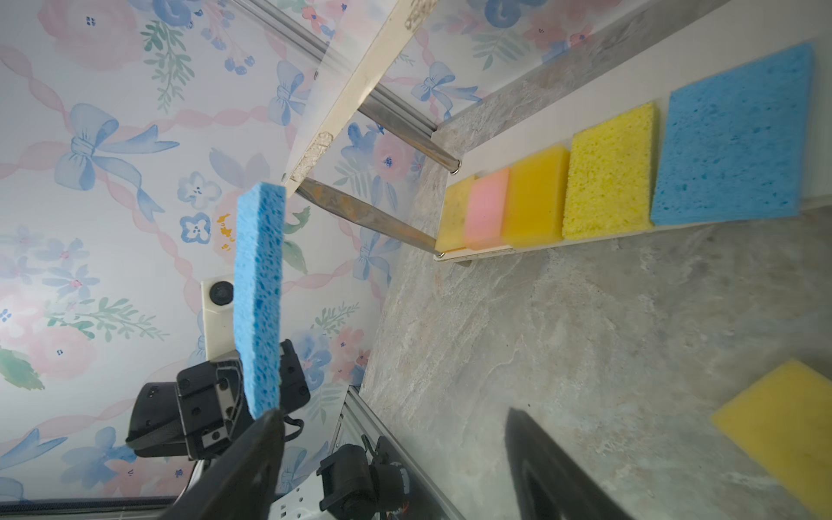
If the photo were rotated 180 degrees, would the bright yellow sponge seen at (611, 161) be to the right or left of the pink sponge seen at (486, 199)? left
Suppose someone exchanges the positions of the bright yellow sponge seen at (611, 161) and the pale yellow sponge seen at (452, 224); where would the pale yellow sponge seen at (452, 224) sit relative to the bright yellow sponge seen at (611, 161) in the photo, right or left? right
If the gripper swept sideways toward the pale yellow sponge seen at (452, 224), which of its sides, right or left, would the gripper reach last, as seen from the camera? right
